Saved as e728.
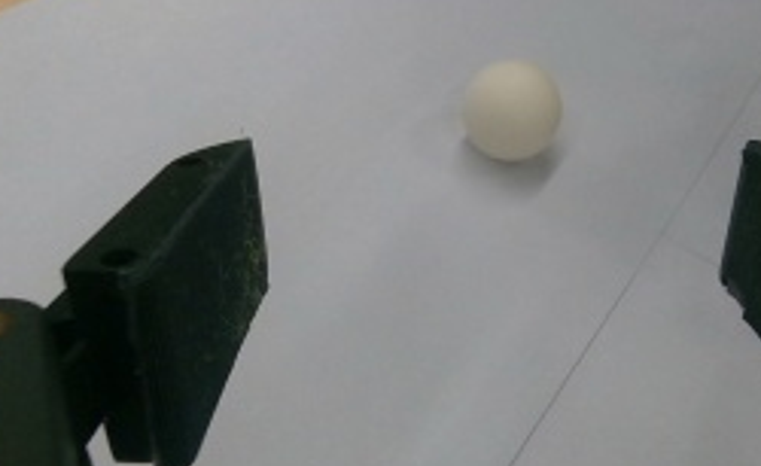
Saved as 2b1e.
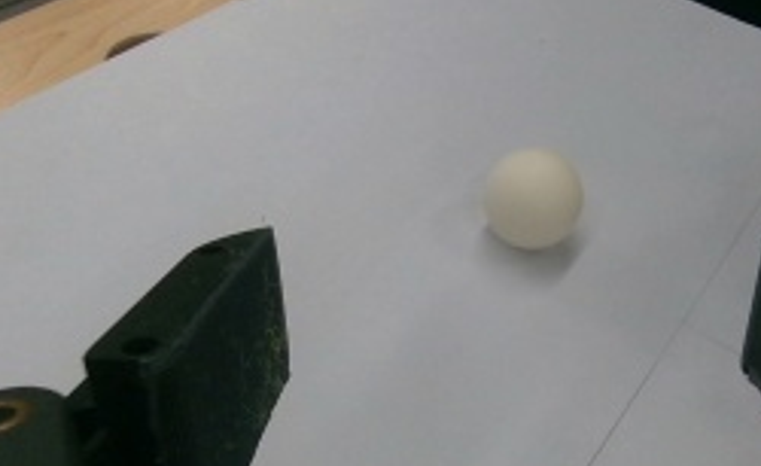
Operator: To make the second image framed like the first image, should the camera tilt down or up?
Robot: Down
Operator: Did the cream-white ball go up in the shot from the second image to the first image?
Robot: Yes
